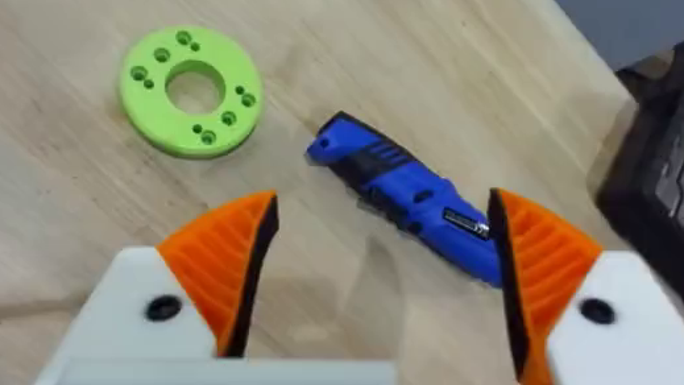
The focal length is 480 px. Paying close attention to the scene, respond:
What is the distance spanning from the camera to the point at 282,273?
348 mm

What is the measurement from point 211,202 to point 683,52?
2405mm

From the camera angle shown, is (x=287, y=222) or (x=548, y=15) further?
(x=548, y=15)

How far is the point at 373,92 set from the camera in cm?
39.7

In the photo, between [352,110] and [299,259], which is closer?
[299,259]

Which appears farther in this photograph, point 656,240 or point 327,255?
point 656,240

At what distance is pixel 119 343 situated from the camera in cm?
11.2

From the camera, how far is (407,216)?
35.6 cm

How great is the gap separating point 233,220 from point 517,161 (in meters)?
0.350

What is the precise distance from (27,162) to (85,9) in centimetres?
10.6

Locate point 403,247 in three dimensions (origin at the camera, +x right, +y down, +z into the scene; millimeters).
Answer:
(50, 44, 388)

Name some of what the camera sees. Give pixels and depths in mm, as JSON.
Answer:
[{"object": "screwdriver", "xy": [411, 195], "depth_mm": 350}]

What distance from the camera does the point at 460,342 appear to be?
1.295 ft

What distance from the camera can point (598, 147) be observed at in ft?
1.618

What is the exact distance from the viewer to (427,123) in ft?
1.359

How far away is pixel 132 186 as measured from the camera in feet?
1.045

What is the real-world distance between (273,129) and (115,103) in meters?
0.105

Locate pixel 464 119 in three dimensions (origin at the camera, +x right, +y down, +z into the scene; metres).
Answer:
(0.112, -0.067, 0.431)
